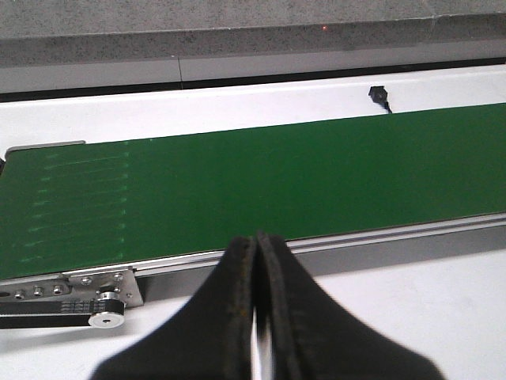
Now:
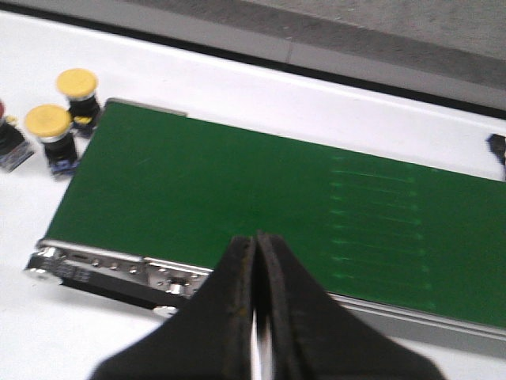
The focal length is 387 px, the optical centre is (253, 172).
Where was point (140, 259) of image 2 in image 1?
[59, 275]
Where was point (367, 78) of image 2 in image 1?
[255, 74]
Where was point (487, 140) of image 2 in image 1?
[369, 94]
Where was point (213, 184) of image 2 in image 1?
[120, 192]
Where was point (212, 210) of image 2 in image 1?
[123, 214]
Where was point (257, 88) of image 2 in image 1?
[158, 109]
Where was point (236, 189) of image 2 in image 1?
[143, 190]
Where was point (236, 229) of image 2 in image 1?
[150, 222]
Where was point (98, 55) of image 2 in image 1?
out of view
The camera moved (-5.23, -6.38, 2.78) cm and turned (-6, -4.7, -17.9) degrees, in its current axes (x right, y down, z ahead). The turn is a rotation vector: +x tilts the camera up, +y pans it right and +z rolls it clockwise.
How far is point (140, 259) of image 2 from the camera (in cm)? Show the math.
Same point in image 1: (59, 275)
Lens distortion: small
Corrected for the turn = (59, 275) rotated by (6, 4.7, 17.9) degrees = (84, 174)
Parallax in y = 174 − 259 = -85 px
Pixels from centre = 174 − 172 = 2 px
Depth = (focal length × move down − pixels from centre × move ahead) ÷ parallax = (387 × (-6.38) − 2 × 2.78) ÷ (-85) = (-2469.06 − 5.56) ÷ (-85) = -2474.62 ÷ (-85) = 29.1 cm
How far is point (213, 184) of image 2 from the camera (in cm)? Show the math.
Same point in image 1: (120, 192)
Lens distortion: small
Corrected for the turn = (120, 192) rotated by (6, 4.7, 17.9) degrees = (160, 116)
Parallax in y = 116 − 184 = -68 px
Pixels from centre = 116 − 172 = -56 px
Depth = (focal length × move down − pixels from centre × move ahead) ÷ parallax = (387 × (-6.38) − (-56) × 2.78) ÷ (-68) = (-2469.06 − (-155.68)) ÷ (-68) = -2313.38 ÷ (-68) = 34.0 cm
